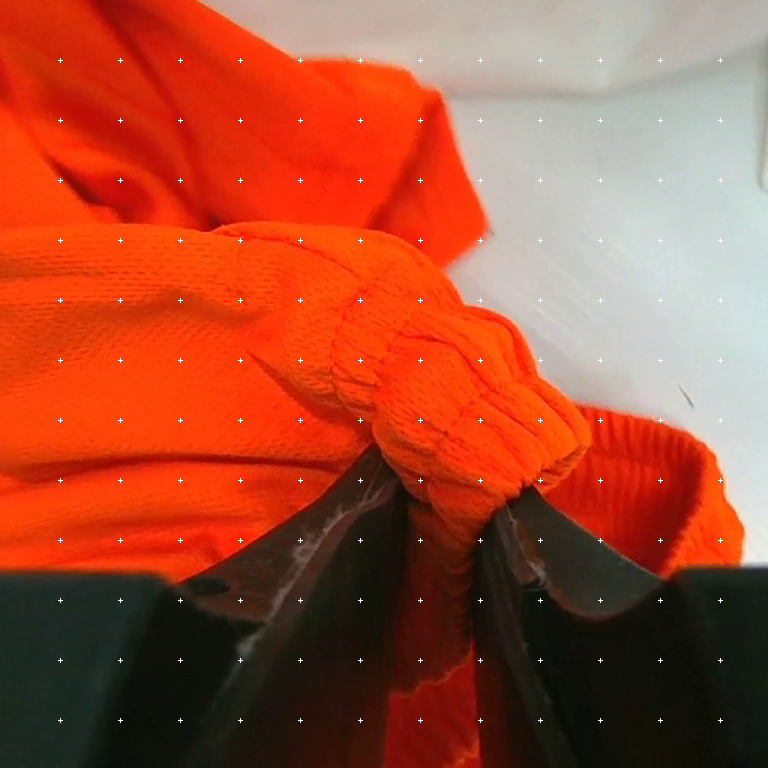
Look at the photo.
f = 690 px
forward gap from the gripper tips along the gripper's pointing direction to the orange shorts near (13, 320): 1.7 centimetres
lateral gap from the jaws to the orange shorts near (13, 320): Left 8.6 centimetres
